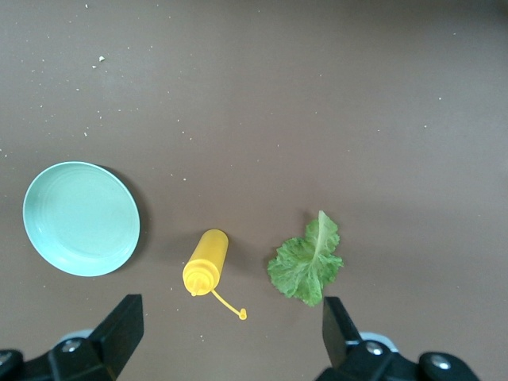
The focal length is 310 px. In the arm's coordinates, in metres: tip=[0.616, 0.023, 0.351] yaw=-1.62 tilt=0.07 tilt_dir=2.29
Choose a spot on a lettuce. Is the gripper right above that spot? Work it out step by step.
Lettuce: pixel (305, 265)
Spot straight below the gripper: (257, 194)
Offset right in the image ≈ 0.080 m
Offset up in the image ≈ -0.117 m
Image right, in the arm's axes = (cos(yaw), sin(yaw)) = (cos(-1.62), sin(-1.62)) = (-0.049, -0.999)
Image up, in the arm's axes = (-sin(yaw), cos(yaw)) = (0.999, -0.049)
Move = offset right × image right + offset up × image up = 0.080 × (-0.049, -0.999) + (-0.117) × (0.999, -0.049) = (-0.121, -0.074) m
Goal = tip + move = (0.616, 0.023) + (-0.121, -0.074) = (0.495, -0.051) m
Length of the move = √((-0.121)² + (-0.074)²) = 0.142 m
Lined up (within 0.02 m)? 0.142 ≥ 0.02, so no
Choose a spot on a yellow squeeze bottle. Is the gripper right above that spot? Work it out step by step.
Yellow squeeze bottle: pixel (203, 267)
Spot straight below the gripper: (257, 194)
Offset right in the image ≈ -0.063 m
Offset up in the image ≈ -0.069 m
Image right, in the arm's axes = (cos(yaw), sin(yaw)) = (cos(-1.62), sin(-1.62)) = (-0.049, -0.999)
Image up, in the arm's axes = (-sin(yaw), cos(yaw)) = (0.999, -0.049)
Move = offset right × image right + offset up × image up = -0.063 × (-0.049, -0.999) + (-0.069) × (0.999, -0.049) = (-0.066, 0.066) m
Goal = tip + move = (0.616, 0.023) + (-0.066, 0.066) = (0.550, 0.089) m
Length of the move = √((-0.066)² + 0.066²) = 0.093 m
Lined up (within 0.02 m)? 0.093 ≥ 0.02, so no
